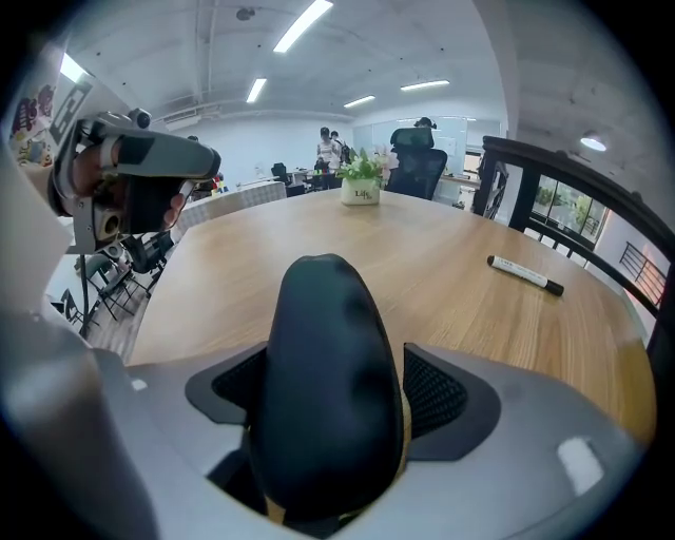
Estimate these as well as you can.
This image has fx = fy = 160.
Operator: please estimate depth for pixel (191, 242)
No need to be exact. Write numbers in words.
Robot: three hundred forty-four millimetres
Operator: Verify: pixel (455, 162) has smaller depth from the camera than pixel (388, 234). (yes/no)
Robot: no
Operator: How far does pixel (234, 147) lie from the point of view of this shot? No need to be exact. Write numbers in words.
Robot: three thousand three hundred thirty-six millimetres
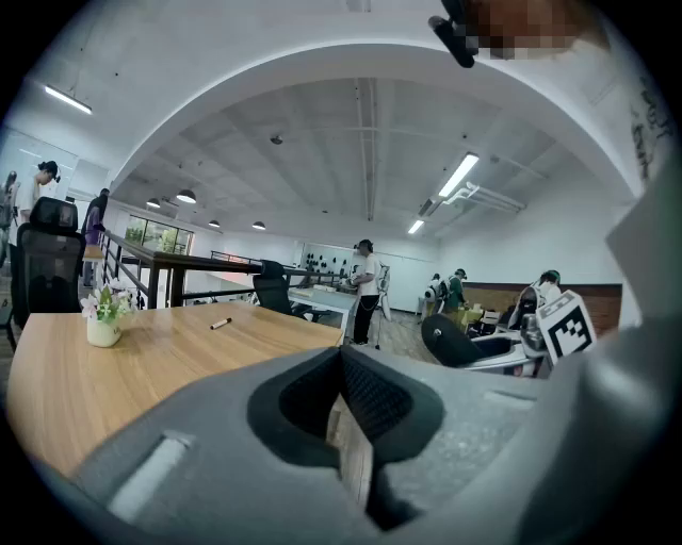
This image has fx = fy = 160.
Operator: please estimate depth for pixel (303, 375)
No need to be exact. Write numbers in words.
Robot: seventy millimetres
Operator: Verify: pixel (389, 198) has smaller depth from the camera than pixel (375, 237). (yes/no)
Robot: yes
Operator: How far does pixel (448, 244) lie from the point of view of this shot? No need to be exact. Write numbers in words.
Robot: five thousand one hundred twenty-one millimetres
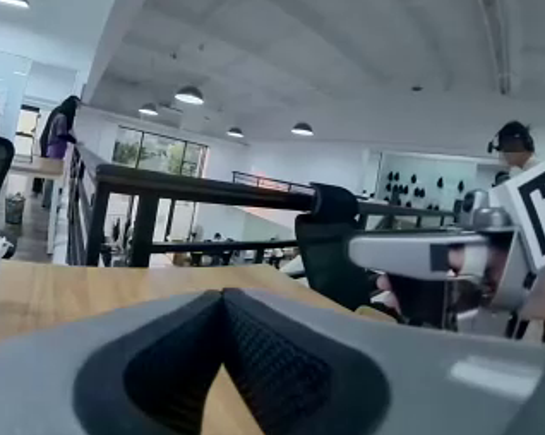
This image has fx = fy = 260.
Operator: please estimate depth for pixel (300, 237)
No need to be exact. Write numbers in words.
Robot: nine hundred ninety-eight millimetres
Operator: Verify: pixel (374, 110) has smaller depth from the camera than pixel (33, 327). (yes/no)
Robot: no
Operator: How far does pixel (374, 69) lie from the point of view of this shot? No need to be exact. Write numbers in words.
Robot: four thousand four hundred four millimetres
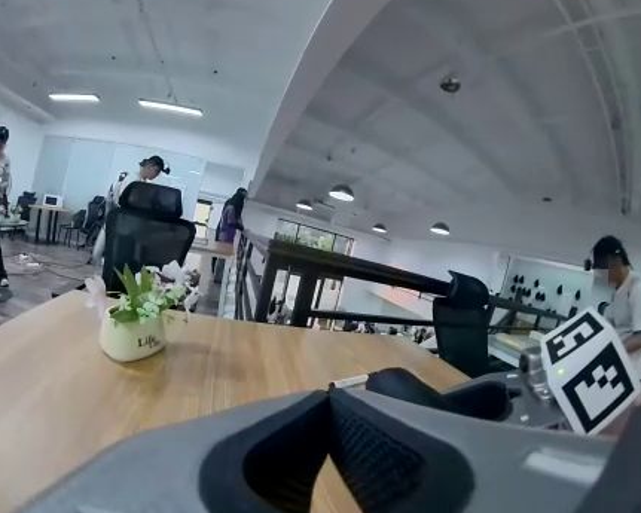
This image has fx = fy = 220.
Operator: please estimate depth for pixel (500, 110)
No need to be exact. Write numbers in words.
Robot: two thousand three hundred fifty millimetres
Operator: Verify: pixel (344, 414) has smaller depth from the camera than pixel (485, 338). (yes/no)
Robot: yes
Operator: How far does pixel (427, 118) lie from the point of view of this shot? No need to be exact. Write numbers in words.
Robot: three thousand one hundred seventy-two millimetres
